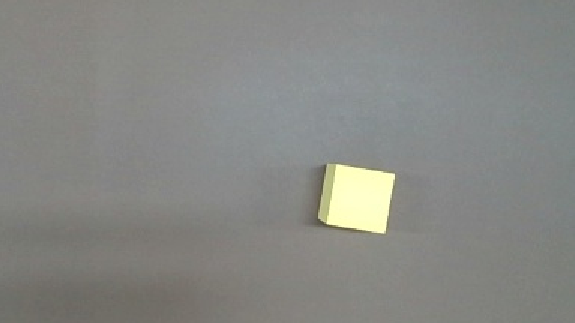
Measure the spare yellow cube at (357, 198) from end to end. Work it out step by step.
Actual size ≈ 6.9 cm
Edges: (321, 193), (389, 204)
Size in the image = √((389 − 321)² + (204 − 193)²) = 69 px
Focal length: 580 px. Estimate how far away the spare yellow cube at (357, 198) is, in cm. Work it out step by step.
Distance from the camera = focal length × actual size / size in the image = 580 × 6.9 / 69 = 58.0 cm
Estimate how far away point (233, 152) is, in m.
0.65
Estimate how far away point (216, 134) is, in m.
0.65
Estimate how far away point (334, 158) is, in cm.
64.6
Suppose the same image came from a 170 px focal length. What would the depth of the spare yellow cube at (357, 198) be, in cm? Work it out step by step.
Distance from the camera = focal length × actual size / size in the image = 170 × 6.9 / 69 = 17.0 cm
